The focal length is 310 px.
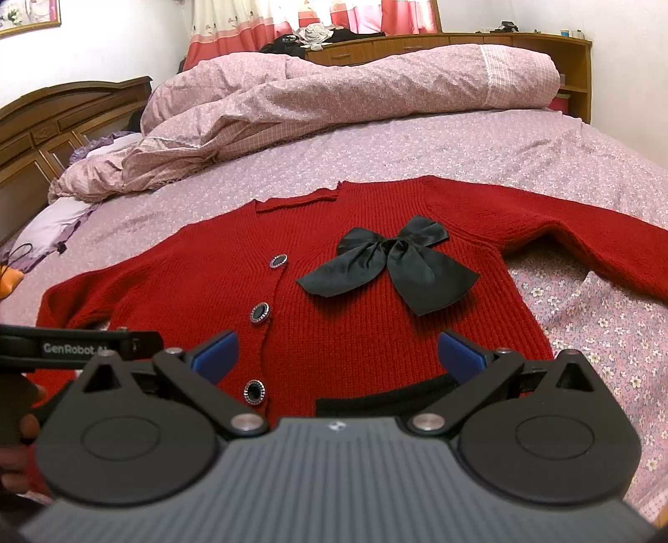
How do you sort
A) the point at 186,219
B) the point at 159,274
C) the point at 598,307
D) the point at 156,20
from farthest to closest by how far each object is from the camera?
the point at 156,20
the point at 186,219
the point at 159,274
the point at 598,307

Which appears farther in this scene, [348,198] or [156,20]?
[156,20]

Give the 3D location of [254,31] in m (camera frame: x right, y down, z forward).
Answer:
(-0.742, -1.988, 2.112)

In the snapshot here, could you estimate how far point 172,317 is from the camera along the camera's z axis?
295 millimetres

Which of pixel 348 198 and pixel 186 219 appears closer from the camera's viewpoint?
pixel 348 198

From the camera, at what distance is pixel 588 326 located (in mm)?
186

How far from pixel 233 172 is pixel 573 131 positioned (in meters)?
0.77

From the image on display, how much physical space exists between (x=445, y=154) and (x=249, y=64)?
1.07 meters

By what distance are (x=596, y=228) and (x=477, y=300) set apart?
0.18m

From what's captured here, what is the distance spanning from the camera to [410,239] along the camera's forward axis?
0.31 metres

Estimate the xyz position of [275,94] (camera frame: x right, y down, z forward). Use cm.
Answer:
(-16.5, -42.8, 72.0)

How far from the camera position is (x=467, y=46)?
78.8cm

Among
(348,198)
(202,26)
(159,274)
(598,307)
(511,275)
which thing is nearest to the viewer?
(598,307)

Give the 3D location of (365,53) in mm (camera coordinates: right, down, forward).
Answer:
(208, -1596, 2042)

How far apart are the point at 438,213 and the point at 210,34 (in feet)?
9.41

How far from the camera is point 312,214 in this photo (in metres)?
0.41

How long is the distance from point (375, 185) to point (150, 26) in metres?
2.69

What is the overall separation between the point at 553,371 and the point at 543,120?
0.82 meters

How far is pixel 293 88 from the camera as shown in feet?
2.34

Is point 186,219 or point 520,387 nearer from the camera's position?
point 520,387

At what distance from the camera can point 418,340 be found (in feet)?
0.74

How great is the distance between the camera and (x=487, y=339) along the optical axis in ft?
0.67

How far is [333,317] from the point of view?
0.26m
